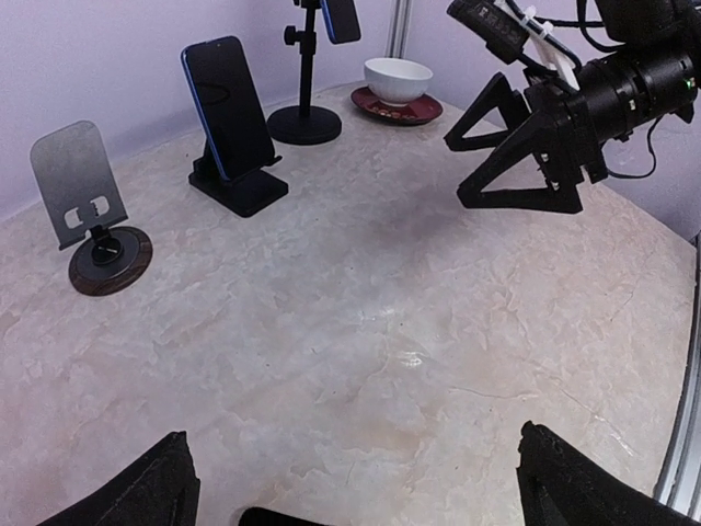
Question: In terms of depth, which comes first from the camera: the red saucer near <395, 106> or the spot at pixel <289, 285>?
Answer: The spot at pixel <289, 285>.

Question: Depth of the spot at pixel <357, 221> from the viewer in mm?
Answer: About 408 mm.

Question: From the camera, how far is the spot at pixel <170, 55> in mm?
Answer: About 455 mm.

Question: Quick one: depth of the spot at pixel <135, 467> in mm?
Answer: About 70 mm.

Question: How far is the red saucer near <395, 106> located from the spot at pixel <170, 55> in mm?
Answer: About 372 mm.

